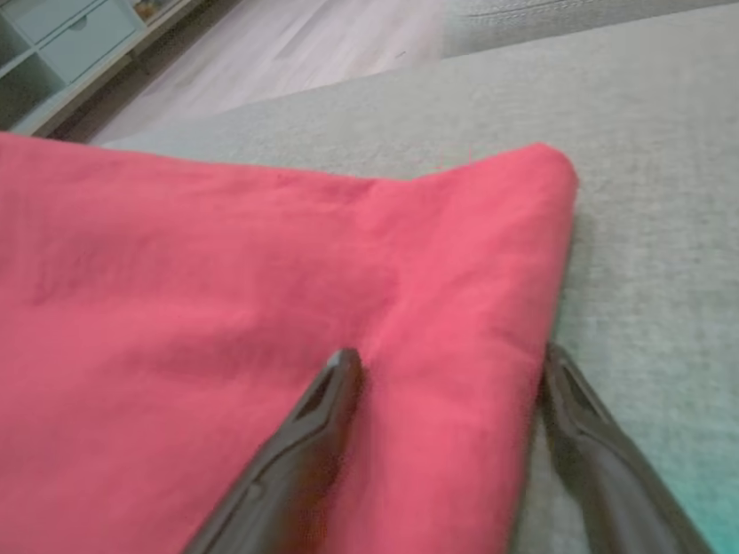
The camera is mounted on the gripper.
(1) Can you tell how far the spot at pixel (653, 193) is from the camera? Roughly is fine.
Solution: 4 inches
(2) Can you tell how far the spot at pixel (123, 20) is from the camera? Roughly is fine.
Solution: 79 inches
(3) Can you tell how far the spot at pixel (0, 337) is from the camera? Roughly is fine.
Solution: 5 inches
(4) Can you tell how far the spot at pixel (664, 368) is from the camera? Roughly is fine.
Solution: 3 inches
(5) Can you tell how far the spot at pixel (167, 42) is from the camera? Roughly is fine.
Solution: 99 inches
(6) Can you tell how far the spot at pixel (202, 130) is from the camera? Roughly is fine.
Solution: 13 inches
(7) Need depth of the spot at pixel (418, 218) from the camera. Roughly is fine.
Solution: 5 inches
